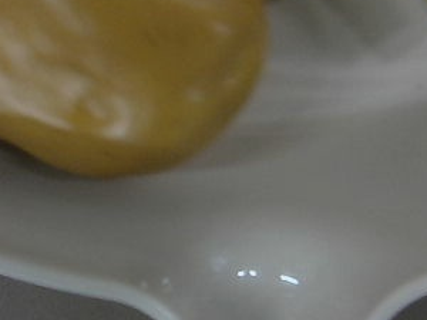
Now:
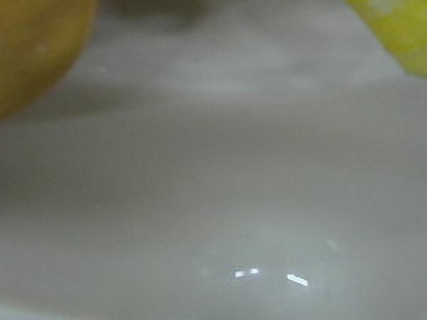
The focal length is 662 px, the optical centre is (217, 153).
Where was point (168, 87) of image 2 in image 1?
[333, 118]
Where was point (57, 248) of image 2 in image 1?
[252, 247]
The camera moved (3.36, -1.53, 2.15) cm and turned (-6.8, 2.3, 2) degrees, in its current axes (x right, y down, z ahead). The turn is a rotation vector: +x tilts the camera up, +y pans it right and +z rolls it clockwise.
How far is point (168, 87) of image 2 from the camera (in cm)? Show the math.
Same point in image 1: (333, 118)
Lens distortion: small
With the camera's turn undone = (333, 118) rotated by (6.8, -2.3, -2) degrees = (304, 35)
Shift in x = 304 - 168 = 136 px
Pixels from centre = 304 - 217 = 87 px
Depth = (focal length * move right - pixels from centre * move ahead) / shift = (662 * 3.36 - 87 * 2.15) / 136 = (2224.32 - 187.05) / 136 = 2037.27 / 136 = 15.0 cm
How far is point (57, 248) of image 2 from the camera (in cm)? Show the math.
Same point in image 1: (252, 247)
Lens distortion: small
With the camera's turn undone = (252, 247) rotated by (6.8, -2.3, -2) degrees = (227, 167)
Shift in x = 227 - 57 = 170 px
Pixels from centre = 227 - 217 = 10 px
Depth = (focal length * move right - pixels from centre * move ahead) / shift = (662 * 3.36 - 10 * 2.15) / 170 = (2224.32 - 21.5) / 170 = 2202.82 / 170 = 13.0 cm
